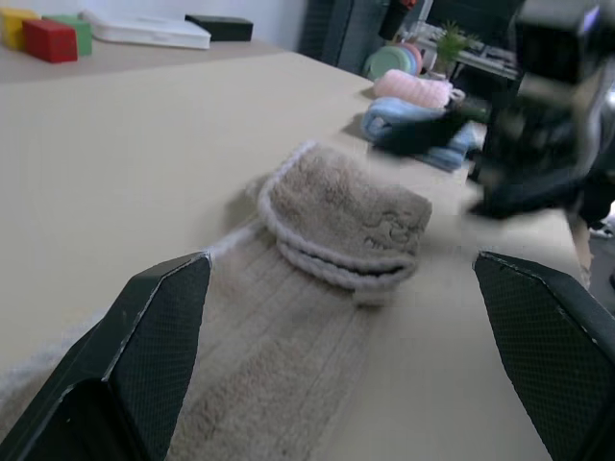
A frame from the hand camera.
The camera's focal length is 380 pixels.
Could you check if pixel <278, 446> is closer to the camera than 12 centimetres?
No

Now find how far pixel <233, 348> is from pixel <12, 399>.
8.8 centimetres

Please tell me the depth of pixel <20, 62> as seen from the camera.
43.9 centimetres

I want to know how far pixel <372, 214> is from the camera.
27.2 centimetres

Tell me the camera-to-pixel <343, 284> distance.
23.4 centimetres

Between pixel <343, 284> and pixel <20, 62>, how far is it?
47.6 centimetres

